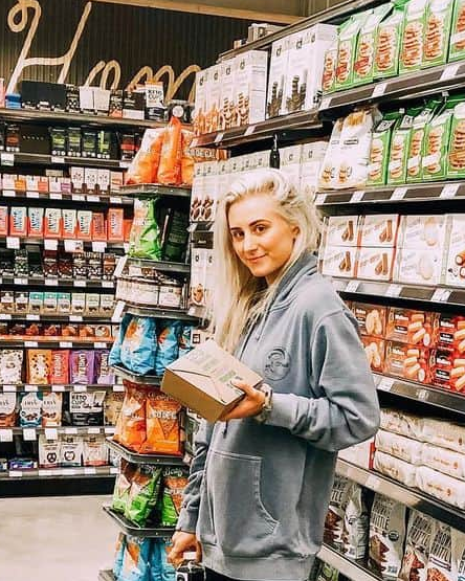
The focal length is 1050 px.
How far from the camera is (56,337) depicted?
7.72 metres

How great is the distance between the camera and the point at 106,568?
5385 millimetres

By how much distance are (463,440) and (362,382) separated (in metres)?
0.55

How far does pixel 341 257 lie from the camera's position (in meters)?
3.50

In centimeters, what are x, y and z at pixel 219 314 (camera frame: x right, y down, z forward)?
(-3, 7, 278)

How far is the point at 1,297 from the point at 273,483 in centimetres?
546

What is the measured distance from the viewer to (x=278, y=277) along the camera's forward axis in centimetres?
265

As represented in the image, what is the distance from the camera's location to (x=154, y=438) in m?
4.75

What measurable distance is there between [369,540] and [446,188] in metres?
1.16

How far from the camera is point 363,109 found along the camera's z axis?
11.2 feet

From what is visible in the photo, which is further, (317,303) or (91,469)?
(91,469)

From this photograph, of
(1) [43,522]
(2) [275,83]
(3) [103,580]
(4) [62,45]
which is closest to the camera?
(2) [275,83]

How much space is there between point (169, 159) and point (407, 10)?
6.34 ft

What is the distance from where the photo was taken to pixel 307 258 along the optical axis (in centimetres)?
263

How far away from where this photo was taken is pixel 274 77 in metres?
4.08

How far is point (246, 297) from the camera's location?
2.73m

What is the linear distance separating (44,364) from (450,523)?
5272 mm

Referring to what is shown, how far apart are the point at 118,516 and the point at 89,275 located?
314 centimetres

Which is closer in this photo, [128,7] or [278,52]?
[278,52]

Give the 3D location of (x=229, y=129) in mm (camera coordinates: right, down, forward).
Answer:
(-8, -653, 4331)

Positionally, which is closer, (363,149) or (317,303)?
(317,303)

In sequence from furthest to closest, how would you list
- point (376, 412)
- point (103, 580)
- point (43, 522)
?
point (43, 522) > point (103, 580) > point (376, 412)

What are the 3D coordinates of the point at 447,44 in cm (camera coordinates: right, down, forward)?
(60, -68, 294)
